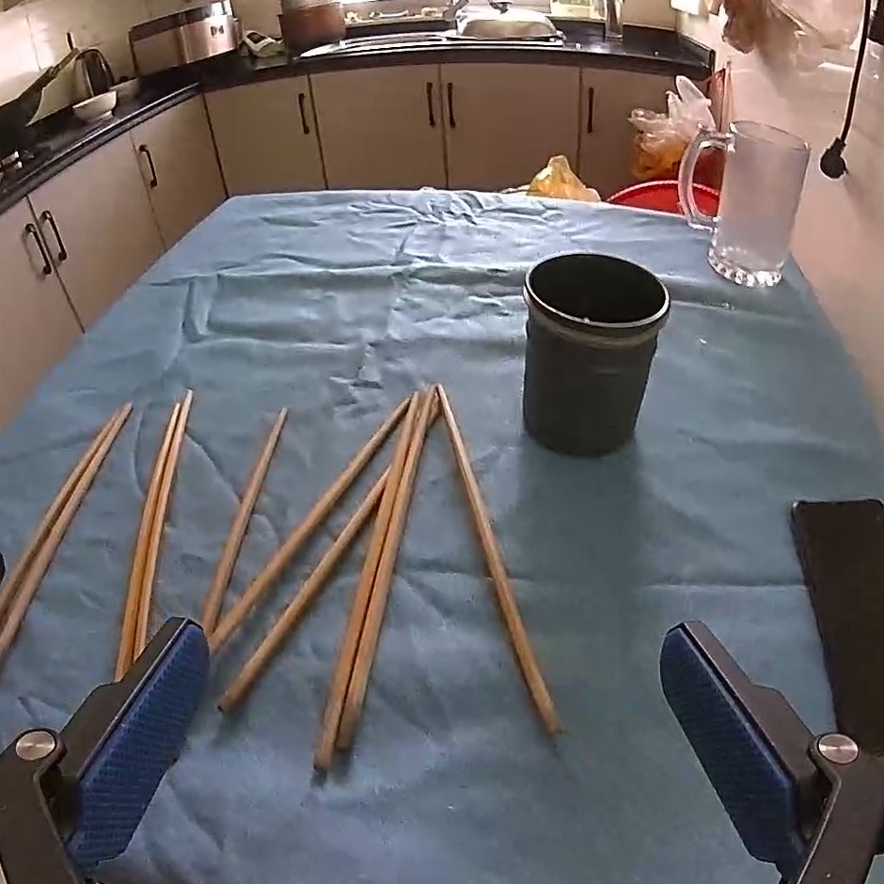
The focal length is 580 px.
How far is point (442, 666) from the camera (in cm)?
26.0
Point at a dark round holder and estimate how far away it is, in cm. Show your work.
Pixel: (591, 365)
Opposite edges: (525, 354), (655, 356)
Apparent span = √((655 - 525)² + (356 - 354)²) = 130 px
Real span ≈ 7.2 cm
Distance from the camera = focal length · real span / apparent span = 580 · 7.2 / 130 = 32.1 cm
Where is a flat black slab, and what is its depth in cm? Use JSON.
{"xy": [869, 619], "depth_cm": 24.3}
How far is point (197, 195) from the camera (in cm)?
148.5
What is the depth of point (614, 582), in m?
0.29
